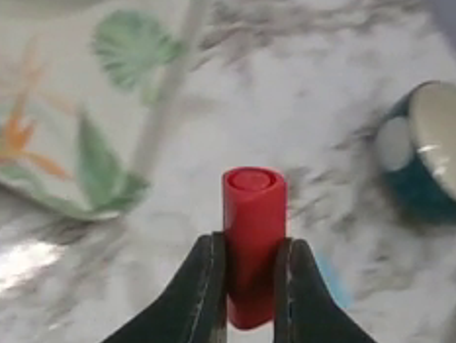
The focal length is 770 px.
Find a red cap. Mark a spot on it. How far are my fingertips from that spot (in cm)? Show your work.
Where the fingertips would meet: at (256, 257), depth ≈ 14.9 cm
Red cap: at (255, 191), depth ≈ 13.9 cm
Ahead = object depth - fingertip depth = 13.9 - 14.9 = -1.0 cm
Right of the fingertips ≈ 0.0 cm
Down from the fingertips ≈ -1.3 cm
Total distance = √(ahead² + right² + down²) = √((-1.0)² + 0.0² + (-1.3)²) = 1.6 cm
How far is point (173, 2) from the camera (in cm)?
52.3
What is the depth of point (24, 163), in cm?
40.4
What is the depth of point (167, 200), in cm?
45.7
